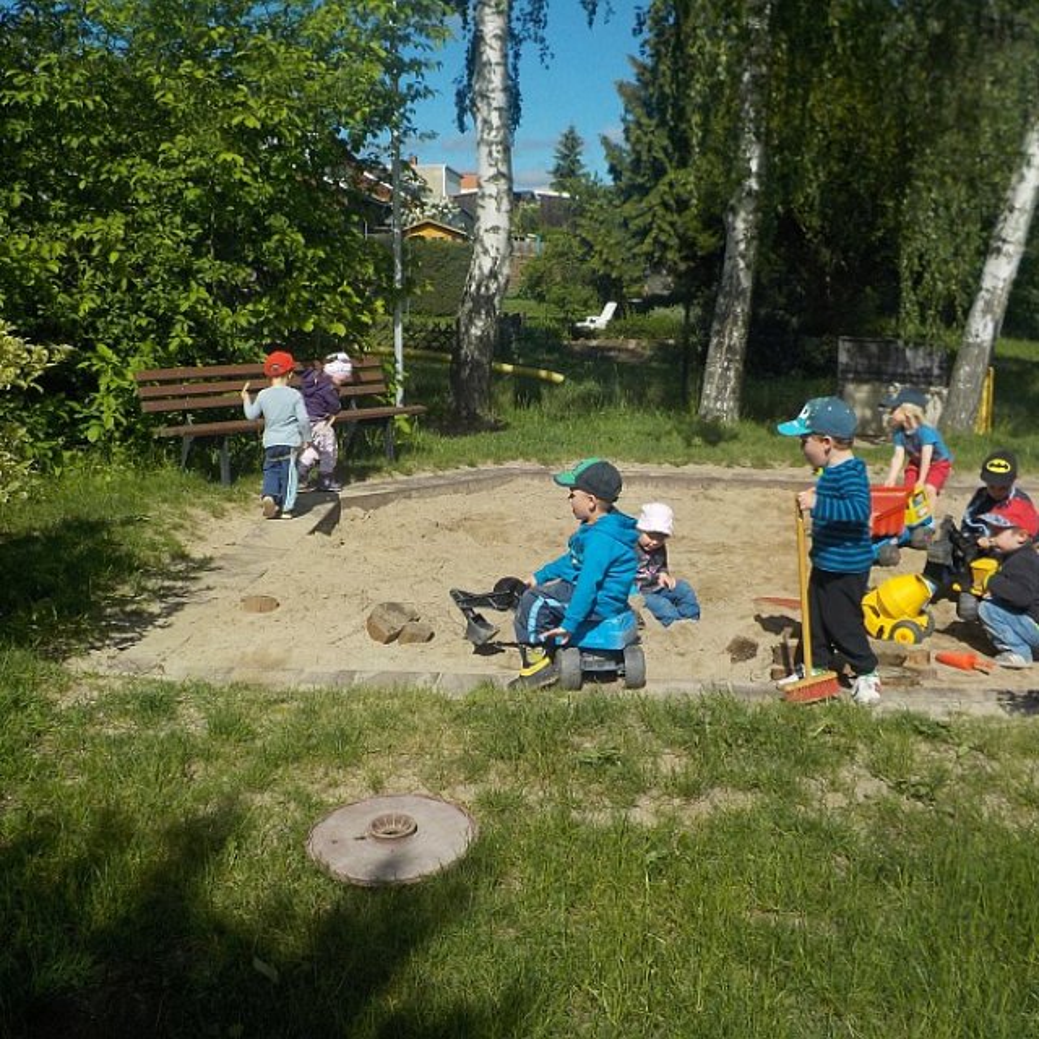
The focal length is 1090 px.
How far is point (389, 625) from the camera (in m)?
6.387
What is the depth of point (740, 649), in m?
6.273
